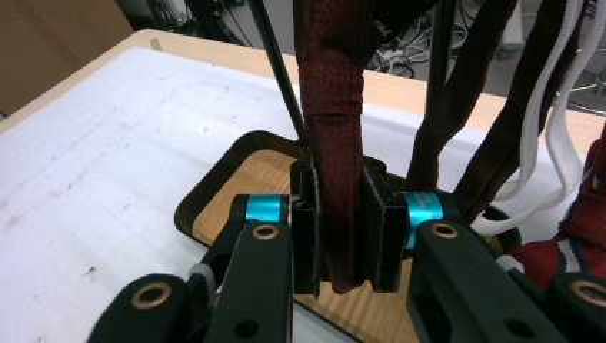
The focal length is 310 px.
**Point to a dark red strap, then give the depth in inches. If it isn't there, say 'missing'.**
(x=336, y=143), 3.4in

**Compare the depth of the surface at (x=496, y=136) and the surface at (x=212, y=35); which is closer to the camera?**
the surface at (x=496, y=136)

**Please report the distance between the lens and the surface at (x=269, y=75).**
~14.6in

